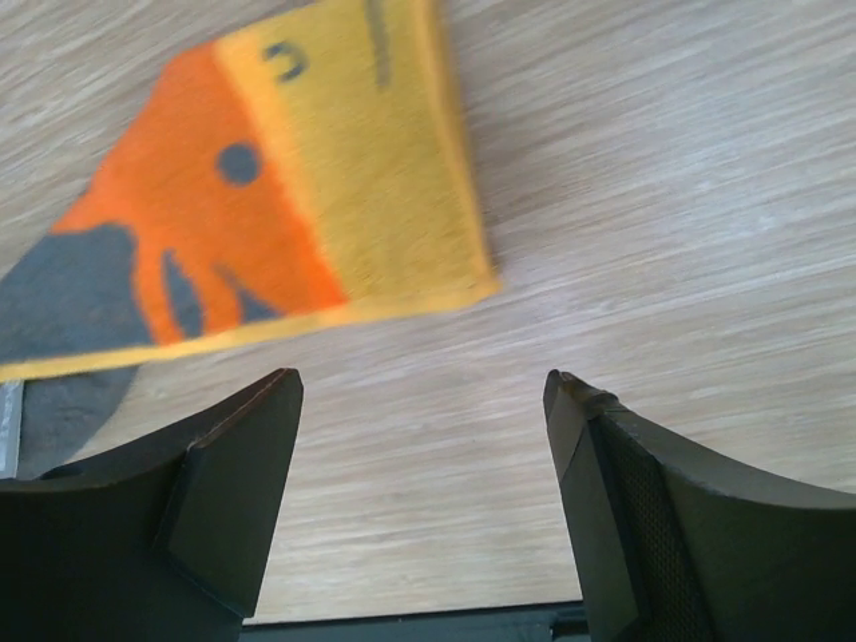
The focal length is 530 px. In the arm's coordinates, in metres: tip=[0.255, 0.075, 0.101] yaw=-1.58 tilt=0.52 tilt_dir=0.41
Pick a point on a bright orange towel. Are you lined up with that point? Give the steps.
Bright orange towel: pixel (284, 194)
Spot straight below the gripper: (469, 286)
Gap right in the picture: about -0.081 m
Gap up in the picture: about 0.036 m
Picture right, in the arm's axes = (cos(yaw), sin(yaw)) = (cos(-1.58), sin(-1.58)) = (-0.009, -1.000)
Picture up, in the arm's axes = (-sin(yaw), cos(yaw)) = (1.000, -0.009)
Move = gap right * picture right + gap up * picture up = -0.081 * (-0.009, -1.000) + 0.036 * (1.000, -0.009) = (0.037, 0.081) m
New position = tip + move = (0.255, 0.075) + (0.037, 0.081) = (0.292, 0.156) m
Distance to move = sqrt(0.037^2 + 0.081^2) = 0.089 m
Lined up (within 0.02 m)? 0.089 >= 0.02, so no
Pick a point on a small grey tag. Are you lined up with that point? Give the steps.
Small grey tag: pixel (14, 388)
Spot straight below the gripper: (469, 286)
Gap right in the picture: about -0.262 m
Gap up in the picture: about -0.082 m
Picture right, in the arm's axes = (cos(yaw), sin(yaw)) = (cos(-1.58), sin(-1.58)) = (-0.009, -1.000)
Picture up, in the arm's axes = (-sin(yaw), cos(yaw)) = (1.000, -0.009)
Move = gap right * picture right + gap up * picture up = -0.262 * (-0.009, -1.000) + (-0.082) * (1.000, -0.009) = (-0.080, 0.263) m
New position = tip + move = (0.255, 0.075) + (-0.080, 0.263) = (0.175, 0.338) m
Distance to move = sqrt((-0.080)^2 + 0.263^2) = 0.275 m
Lined up (within 0.02 m)? 0.275 >= 0.02, so no
